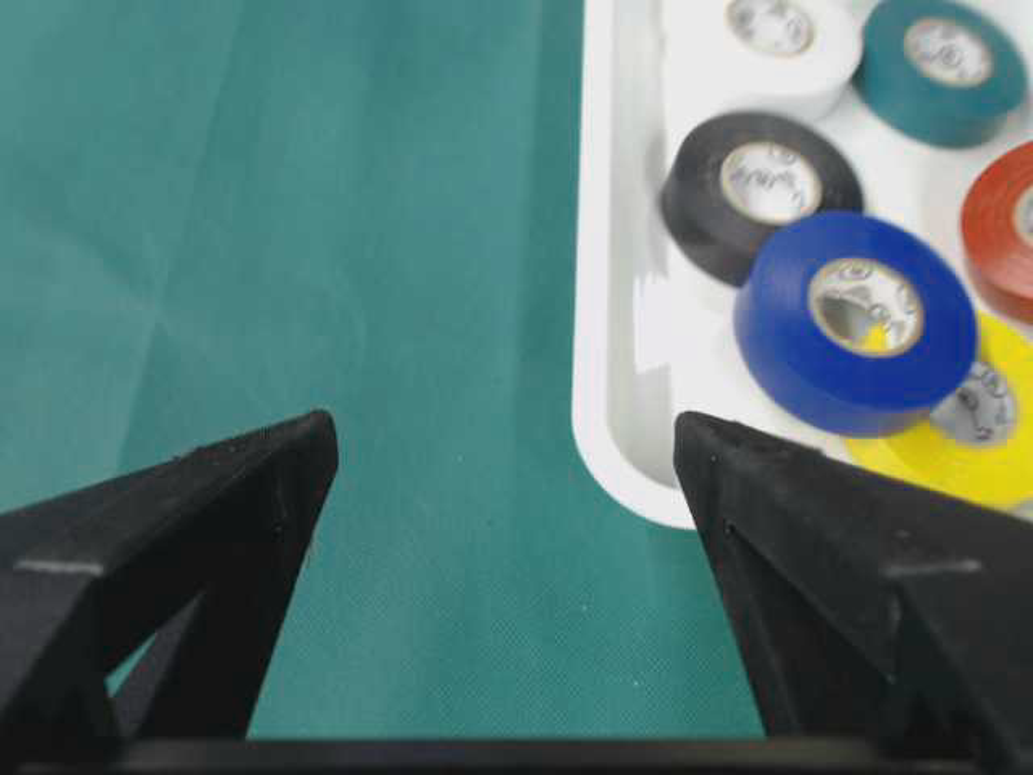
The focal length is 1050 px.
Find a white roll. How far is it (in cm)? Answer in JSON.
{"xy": [783, 57], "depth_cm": 40.9}
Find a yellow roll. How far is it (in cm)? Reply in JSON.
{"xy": [970, 452], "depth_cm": 33.7}
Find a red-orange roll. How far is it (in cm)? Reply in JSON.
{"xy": [998, 205], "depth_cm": 38.3}
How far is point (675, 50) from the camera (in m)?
0.431
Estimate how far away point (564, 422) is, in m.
0.341
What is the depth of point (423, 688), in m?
0.293
